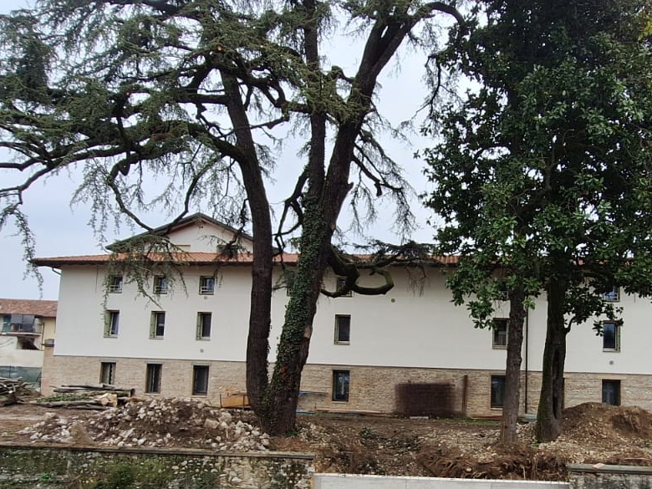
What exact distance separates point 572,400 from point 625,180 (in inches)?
427

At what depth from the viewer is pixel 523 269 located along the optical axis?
1205 centimetres

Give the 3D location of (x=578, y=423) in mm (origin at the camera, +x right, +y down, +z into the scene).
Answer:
(6549, 4618, 13264)

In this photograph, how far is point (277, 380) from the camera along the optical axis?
43.7ft

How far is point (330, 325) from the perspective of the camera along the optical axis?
22610mm

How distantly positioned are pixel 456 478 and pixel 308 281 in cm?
611

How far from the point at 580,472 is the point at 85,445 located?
8.54 m

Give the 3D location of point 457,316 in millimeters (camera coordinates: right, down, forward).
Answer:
(5248, 2889, 21333)

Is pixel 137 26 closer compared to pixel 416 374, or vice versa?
pixel 137 26

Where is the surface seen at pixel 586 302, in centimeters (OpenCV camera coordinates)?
(661, 148, 1337)

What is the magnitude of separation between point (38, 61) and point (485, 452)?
12.6 metres

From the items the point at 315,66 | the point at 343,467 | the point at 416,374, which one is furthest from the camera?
the point at 416,374

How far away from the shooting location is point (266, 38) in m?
12.8

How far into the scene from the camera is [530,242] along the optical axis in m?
11.9

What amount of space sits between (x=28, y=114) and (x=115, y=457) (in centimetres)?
689

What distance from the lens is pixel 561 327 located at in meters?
13.9

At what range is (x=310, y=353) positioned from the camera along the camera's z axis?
22741mm

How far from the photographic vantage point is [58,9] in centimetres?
1371

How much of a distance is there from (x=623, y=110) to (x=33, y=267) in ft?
41.4

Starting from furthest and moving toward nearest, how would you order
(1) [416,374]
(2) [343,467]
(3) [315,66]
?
1. (1) [416,374]
2. (3) [315,66]
3. (2) [343,467]

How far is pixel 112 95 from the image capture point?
1197cm

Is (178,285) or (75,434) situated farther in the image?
(178,285)
